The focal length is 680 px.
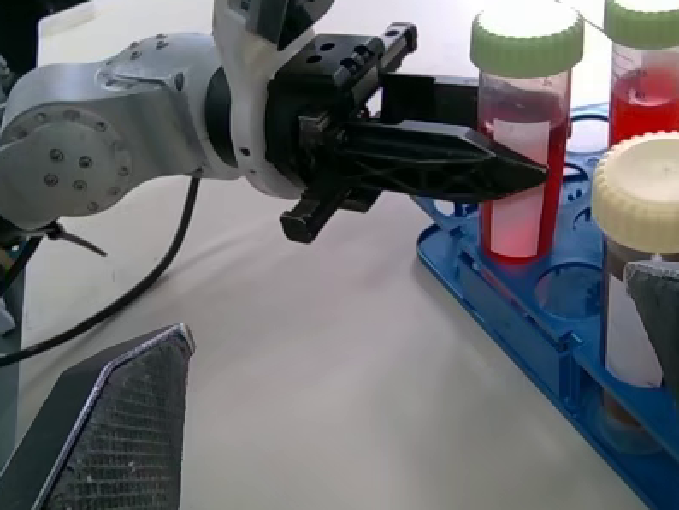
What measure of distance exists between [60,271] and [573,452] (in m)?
0.287

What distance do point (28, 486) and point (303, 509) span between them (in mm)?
200

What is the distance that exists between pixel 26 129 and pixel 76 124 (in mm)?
21

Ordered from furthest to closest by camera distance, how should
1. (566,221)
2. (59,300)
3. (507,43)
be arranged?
1. (59,300)
2. (566,221)
3. (507,43)

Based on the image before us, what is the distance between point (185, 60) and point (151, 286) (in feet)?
0.431

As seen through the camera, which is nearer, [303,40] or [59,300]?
[303,40]

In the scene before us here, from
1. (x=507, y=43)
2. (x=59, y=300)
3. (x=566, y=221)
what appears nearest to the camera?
(x=507, y=43)

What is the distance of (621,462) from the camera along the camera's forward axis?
231 millimetres

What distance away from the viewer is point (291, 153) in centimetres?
25.7

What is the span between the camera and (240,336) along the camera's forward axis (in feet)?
1.045

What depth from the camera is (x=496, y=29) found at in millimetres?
212

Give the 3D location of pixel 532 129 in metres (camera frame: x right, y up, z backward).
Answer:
(0.065, 0.042, -0.228)

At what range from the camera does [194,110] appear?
0.272 m

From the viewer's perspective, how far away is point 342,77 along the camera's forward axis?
0.814ft

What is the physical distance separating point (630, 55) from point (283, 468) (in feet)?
0.642

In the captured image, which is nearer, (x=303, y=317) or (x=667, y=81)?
(x=667, y=81)

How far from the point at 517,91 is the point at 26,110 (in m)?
0.188

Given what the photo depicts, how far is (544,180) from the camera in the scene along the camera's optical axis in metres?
0.238

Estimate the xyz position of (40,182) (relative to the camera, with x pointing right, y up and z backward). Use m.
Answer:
(-0.125, 0.030, -0.286)

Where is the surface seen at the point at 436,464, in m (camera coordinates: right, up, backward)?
(0.037, -0.080, -0.251)

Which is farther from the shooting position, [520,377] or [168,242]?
[168,242]

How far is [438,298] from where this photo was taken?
12.38 inches

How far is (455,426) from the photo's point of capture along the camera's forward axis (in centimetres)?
26.2
